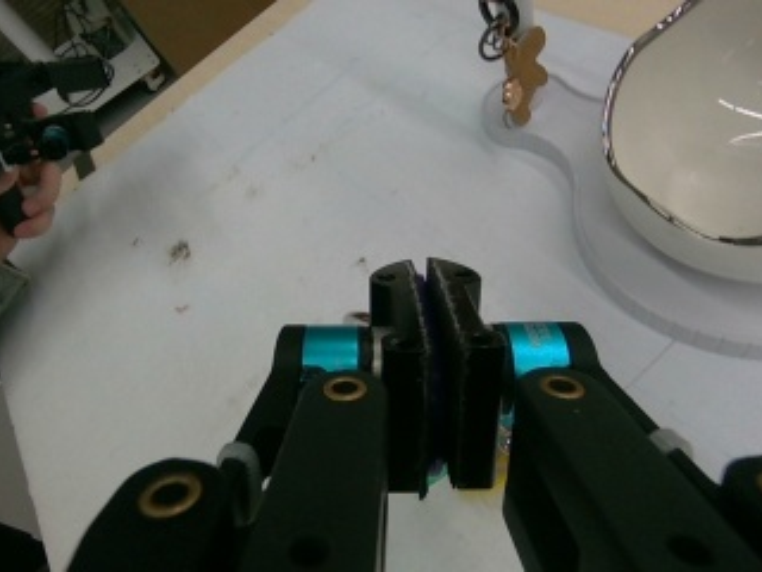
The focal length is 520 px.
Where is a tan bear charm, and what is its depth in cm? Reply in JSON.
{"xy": [525, 72], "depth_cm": 30.1}
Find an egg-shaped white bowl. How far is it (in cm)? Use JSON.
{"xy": [736, 122], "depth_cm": 25.8}
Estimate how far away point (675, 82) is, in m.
0.246
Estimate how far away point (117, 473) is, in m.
0.318
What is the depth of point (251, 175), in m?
0.421
